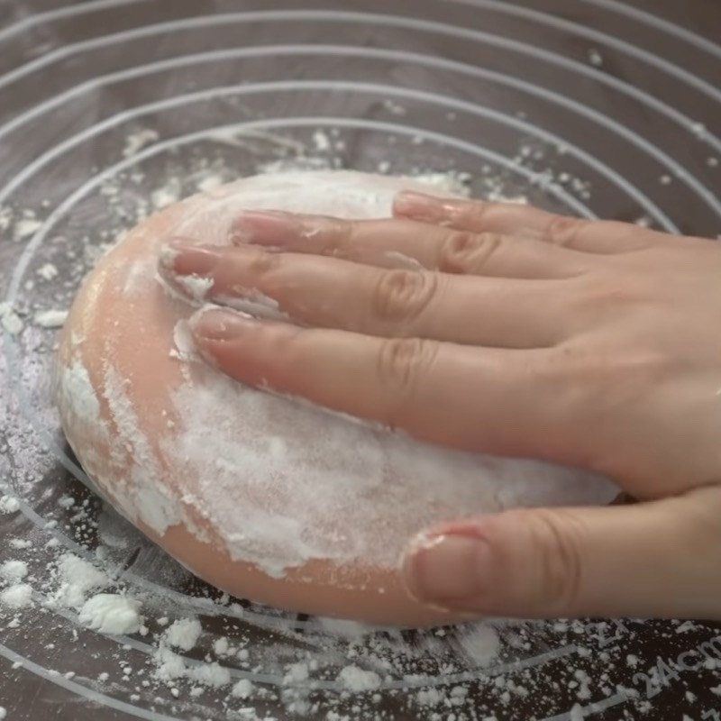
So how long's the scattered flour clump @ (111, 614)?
11 mm
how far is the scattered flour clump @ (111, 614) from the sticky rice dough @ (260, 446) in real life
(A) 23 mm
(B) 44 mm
(B) 44 mm
